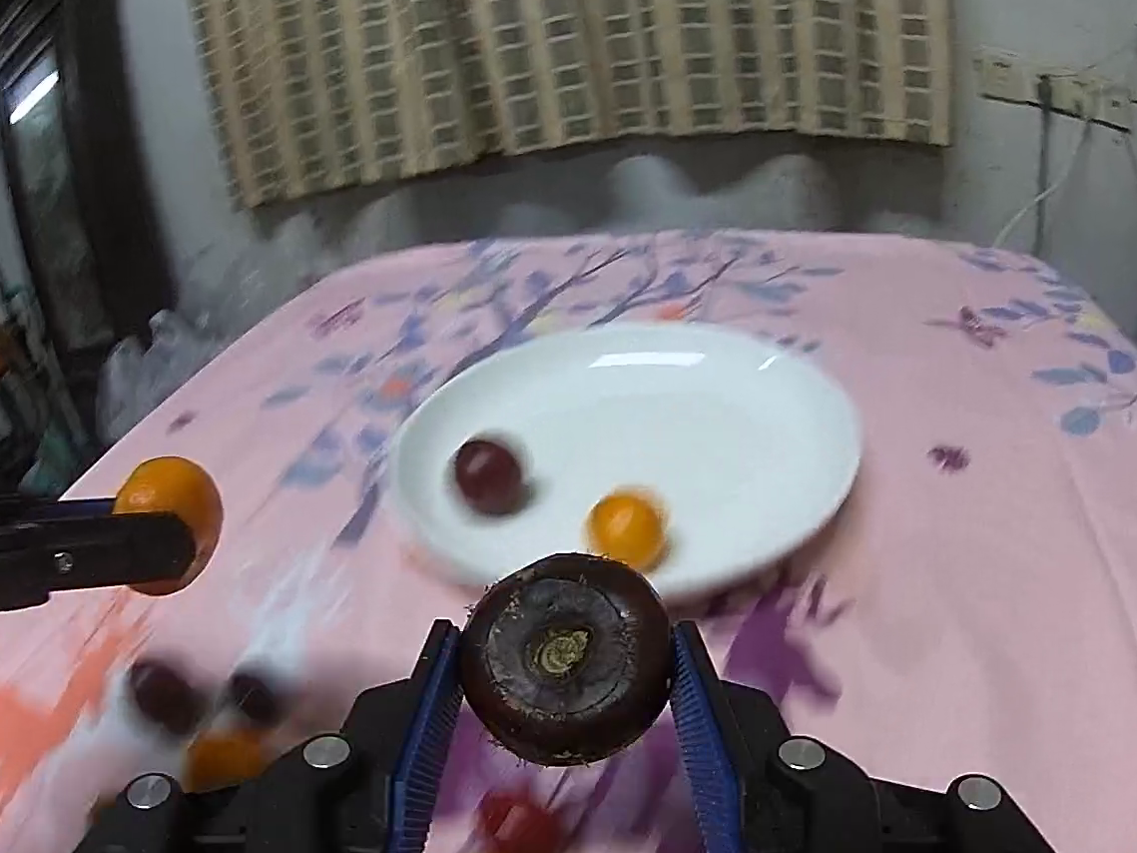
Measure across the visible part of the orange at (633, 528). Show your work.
Actual size ~ 3.5 cm
Edge pixels: (591, 511), (666, 541)
Size in pixels = sqrt((666 - 591)**2 + (541 - 511)**2) = 81 px
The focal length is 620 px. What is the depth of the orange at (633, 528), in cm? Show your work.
Depth = focal length * actual size / size in pixels = 620 * 3.5 / 81 = 26.8 cm
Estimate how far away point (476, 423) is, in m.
0.391
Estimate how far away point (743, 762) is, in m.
0.079
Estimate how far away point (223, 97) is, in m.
0.987
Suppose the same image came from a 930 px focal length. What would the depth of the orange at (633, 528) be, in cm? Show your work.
Depth = focal length * actual size / size in pixels = 930 * 3.5 / 81 = 40.2 cm
